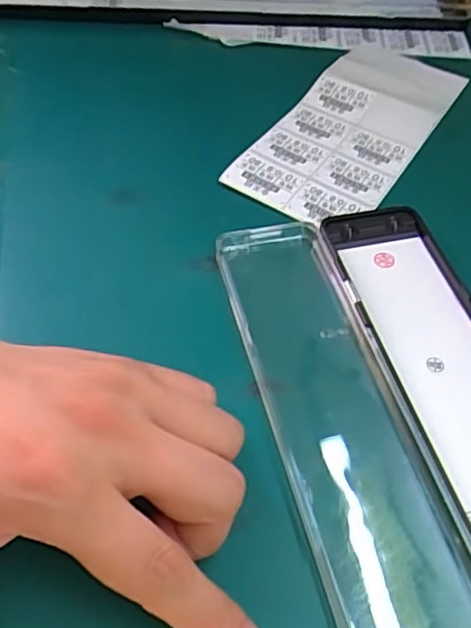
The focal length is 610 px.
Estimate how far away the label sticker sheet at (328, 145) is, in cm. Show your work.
Edges: (219, 180), (467, 79)
Real span ≈ 17.2 cm
Apparent span = √((467 - 219)² + (180 - 79)²) = 268 px
Depth = focal length · real span / apparent span = 610 · 17.2 / 268 = 39.1 cm
